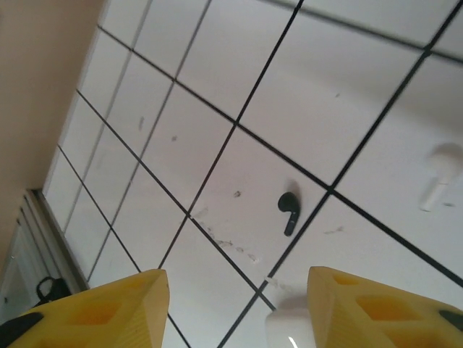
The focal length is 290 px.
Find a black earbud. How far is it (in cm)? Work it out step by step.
Pixel: (289, 200)
Opposite edges: (286, 192), (294, 228)
Size in the image = sqrt((294 - 286)^2 + (228 - 192)^2) = 37 px
Actual size ≈ 2.7 cm
Depth = focal length * actual size / size in the image = 290 * 2.7 / 37 = 21.2 cm
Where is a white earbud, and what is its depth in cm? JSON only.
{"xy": [438, 177], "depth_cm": 16.0}
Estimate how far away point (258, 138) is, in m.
0.235
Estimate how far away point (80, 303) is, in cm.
6.9
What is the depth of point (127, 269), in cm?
33.7
